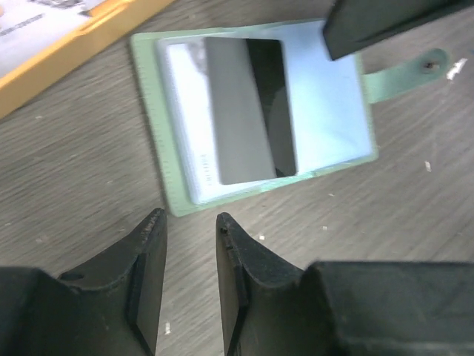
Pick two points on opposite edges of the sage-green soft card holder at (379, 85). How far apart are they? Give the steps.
Actual span ~ 18.9 cm
Edge pixels: (150, 127), (448, 57)
Span in pixels = sqrt((448 - 150)**2 + (127 - 57)**2) = 306 px
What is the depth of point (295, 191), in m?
0.21
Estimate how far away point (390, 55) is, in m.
0.24
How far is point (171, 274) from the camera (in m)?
0.18
